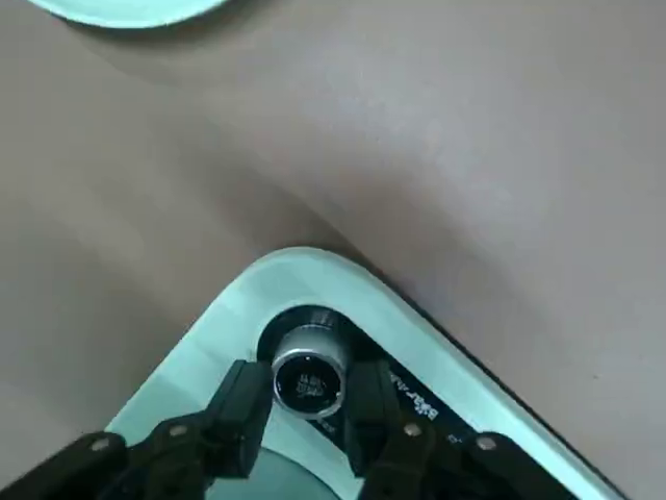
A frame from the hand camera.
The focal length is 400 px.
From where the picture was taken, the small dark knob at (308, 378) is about 15.7 cm away.
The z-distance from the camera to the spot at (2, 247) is 24.2 cm.
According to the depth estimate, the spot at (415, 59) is 19.6 cm from the camera.
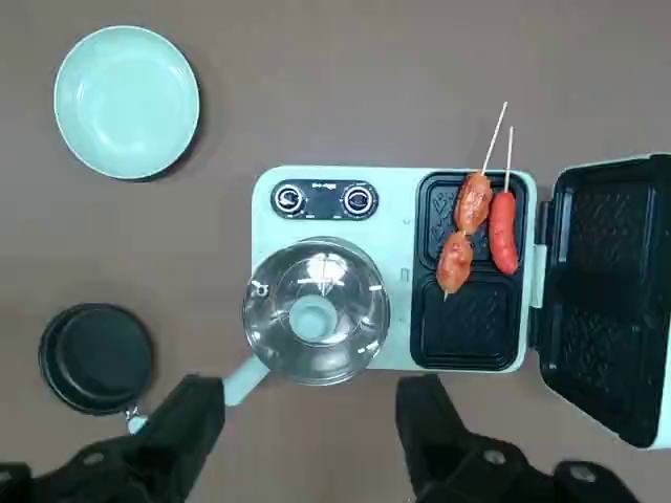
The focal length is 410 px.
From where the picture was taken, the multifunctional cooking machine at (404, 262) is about 51.0 cm away.
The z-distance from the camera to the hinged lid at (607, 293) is 39.2 cm.
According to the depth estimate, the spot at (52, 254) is 58.3 cm from the camera.
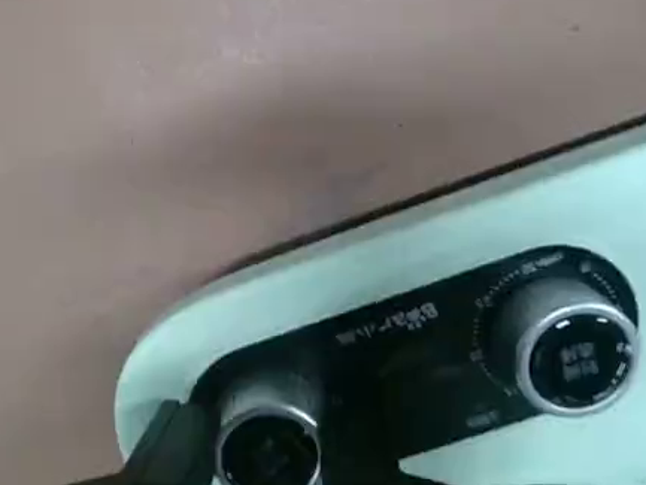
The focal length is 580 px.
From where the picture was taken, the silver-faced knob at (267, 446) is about 15.2 cm away.
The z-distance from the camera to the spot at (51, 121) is 20.2 cm.
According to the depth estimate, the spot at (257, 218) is 21.3 cm from the camera.
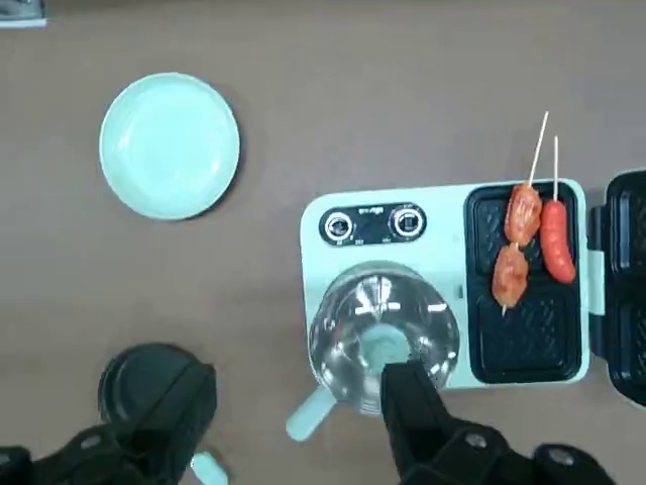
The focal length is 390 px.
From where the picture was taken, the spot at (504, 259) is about 47.0 cm away.
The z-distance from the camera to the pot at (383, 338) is 38.6 cm.
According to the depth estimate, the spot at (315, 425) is 45.3 cm from the camera.
